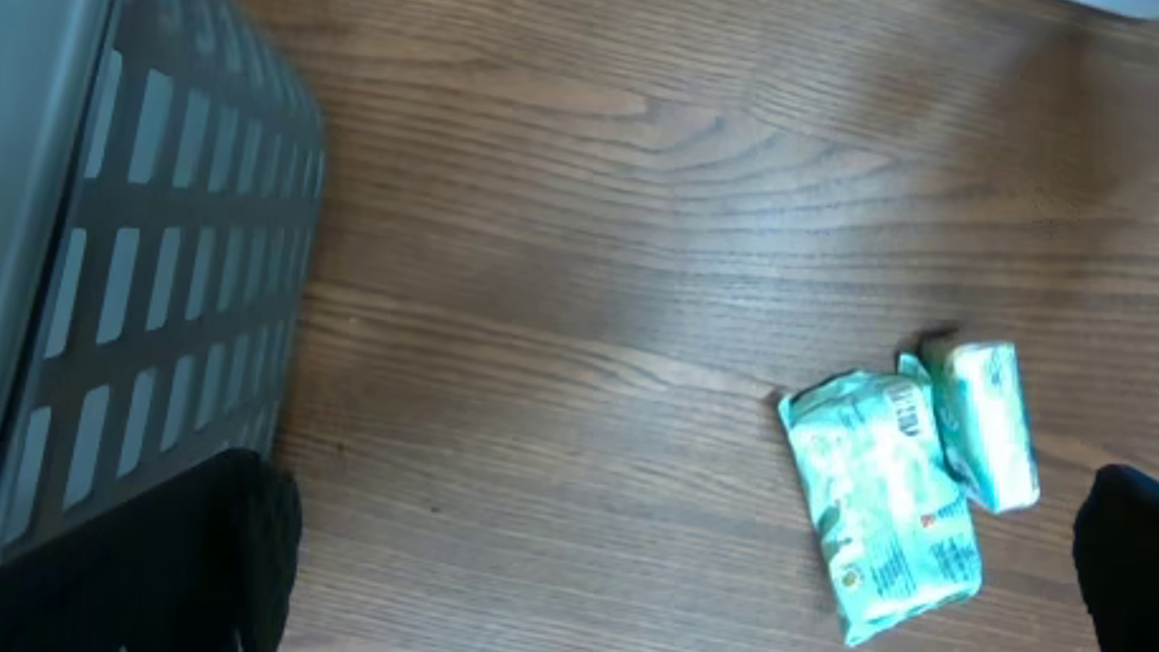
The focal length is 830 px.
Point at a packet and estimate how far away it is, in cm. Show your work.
Pixel: (886, 501)
Endpoints: (848, 373), (917, 612)
Apparent size = sqrt((917 - 848)^2 + (612 - 373)^2) = 249 px
Real size: about 11.3 cm
Depth = focal length * real size / apparent size = 830 * 11.3 / 249 = 37.7 cm
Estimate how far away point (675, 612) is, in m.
0.401
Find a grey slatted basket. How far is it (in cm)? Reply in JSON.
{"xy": [74, 326], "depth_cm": 16.8}
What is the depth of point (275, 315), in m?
0.325
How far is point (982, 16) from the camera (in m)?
0.428
